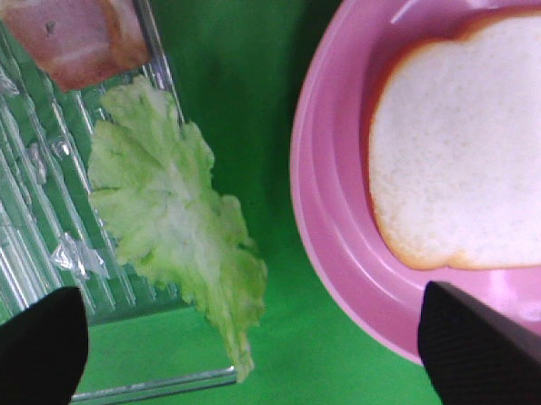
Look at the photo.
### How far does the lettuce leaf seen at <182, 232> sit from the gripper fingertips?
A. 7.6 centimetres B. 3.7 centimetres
A

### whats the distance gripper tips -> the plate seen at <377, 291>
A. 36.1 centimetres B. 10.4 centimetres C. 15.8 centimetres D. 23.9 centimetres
B

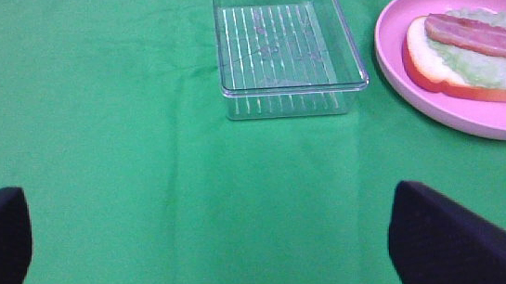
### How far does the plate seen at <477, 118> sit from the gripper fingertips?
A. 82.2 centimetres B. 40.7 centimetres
B

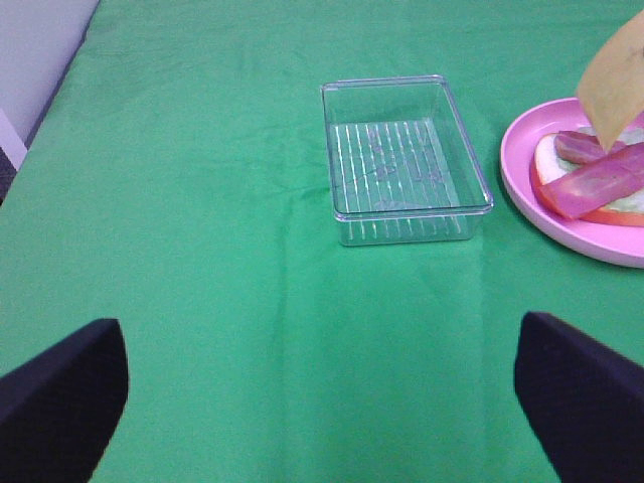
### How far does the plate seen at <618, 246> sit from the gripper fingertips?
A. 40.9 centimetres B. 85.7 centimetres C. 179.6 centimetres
A

